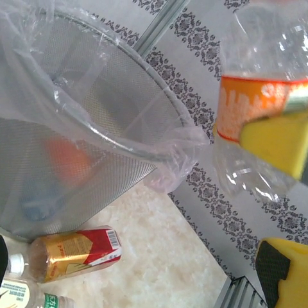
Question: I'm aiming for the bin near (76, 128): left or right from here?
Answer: left

